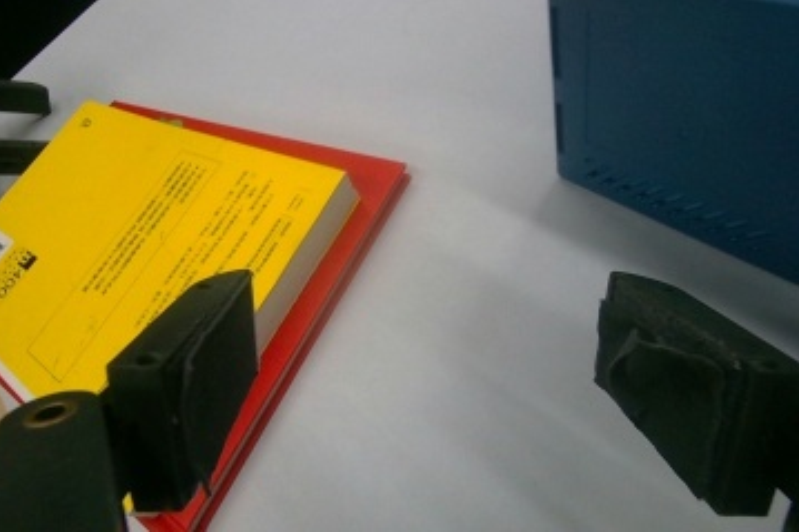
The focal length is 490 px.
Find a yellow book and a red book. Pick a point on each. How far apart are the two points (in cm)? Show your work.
Yellow book: pixel (148, 205), depth ~ 23.5 cm
Red book: pixel (377, 174), depth ~ 21.7 cm
Gap in the image plane ~ 11.2 cm
Depth gap = 23.5 - 21.7 = 1.8 cm
Total distance = sqrt(gap in the image plane**2 + depth gap**2) = sqrt(11.2**2 + 1.8**2) = 11.3 cm
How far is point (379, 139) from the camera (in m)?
0.242
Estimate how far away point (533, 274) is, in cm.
18.0
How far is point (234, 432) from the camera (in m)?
0.180
